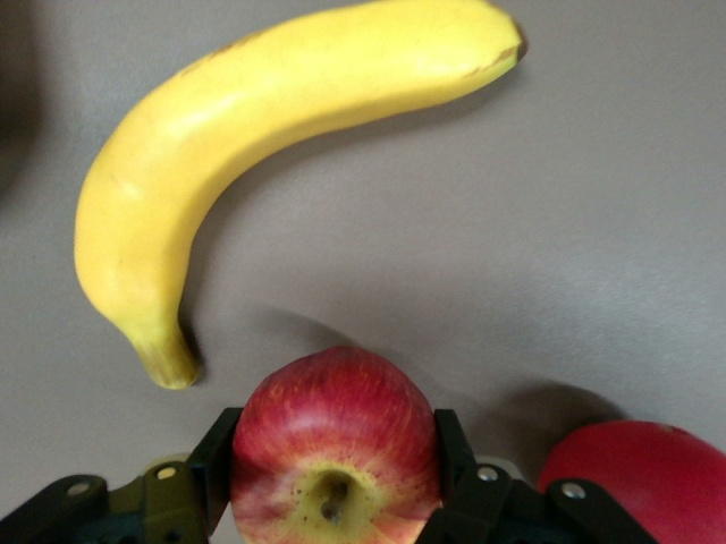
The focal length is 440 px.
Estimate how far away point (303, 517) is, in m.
0.128
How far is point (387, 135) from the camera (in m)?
0.180
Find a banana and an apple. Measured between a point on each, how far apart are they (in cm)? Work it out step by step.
Banana: at (336, 68), depth ≈ 14.1 cm
Apple: at (336, 453), depth ≈ 12.5 cm
Offset in the image plane ≈ 11.8 cm
Depth offset = 14.1 − 12.5 = 1.6 cm
Total distance = √(offset in the image plane² + depth offset²) = √(11.8² + 1.6²) = 11.9 cm
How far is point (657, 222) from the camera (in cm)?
18.6
